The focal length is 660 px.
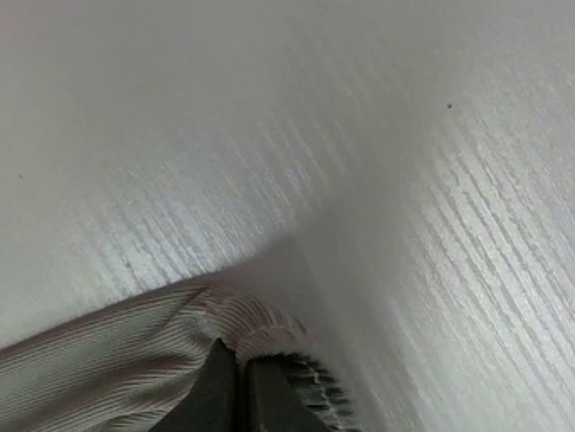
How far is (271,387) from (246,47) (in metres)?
0.075

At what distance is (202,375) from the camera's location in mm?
120

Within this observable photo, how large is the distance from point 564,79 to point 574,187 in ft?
0.076

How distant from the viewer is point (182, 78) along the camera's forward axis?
151mm

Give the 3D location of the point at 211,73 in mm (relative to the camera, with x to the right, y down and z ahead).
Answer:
(-17, -32, 150)

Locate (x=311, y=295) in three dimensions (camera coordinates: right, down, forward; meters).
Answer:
(0.006, 0.019, 0.160)

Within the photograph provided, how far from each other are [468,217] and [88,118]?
0.299 feet

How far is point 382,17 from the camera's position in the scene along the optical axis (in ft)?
0.468

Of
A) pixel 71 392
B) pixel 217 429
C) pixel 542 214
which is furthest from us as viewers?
pixel 71 392

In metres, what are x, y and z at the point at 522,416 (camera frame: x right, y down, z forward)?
(0.058, 0.050, 0.162)

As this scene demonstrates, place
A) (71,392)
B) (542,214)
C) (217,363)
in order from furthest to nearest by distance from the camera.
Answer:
(71,392), (542,214), (217,363)

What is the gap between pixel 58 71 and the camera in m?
0.153

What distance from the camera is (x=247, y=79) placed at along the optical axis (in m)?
0.149

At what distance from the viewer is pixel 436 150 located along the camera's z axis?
0.148 metres

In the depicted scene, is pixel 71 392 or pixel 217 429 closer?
pixel 217 429

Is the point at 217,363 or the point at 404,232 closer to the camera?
the point at 217,363

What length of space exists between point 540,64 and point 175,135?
3.17 inches

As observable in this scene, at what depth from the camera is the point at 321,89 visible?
0.148 meters

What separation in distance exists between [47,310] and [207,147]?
6.3 centimetres

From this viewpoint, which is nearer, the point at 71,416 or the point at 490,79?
the point at 490,79

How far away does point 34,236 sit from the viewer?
165 mm

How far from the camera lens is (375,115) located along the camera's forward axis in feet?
0.485

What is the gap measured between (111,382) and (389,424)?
0.073 metres
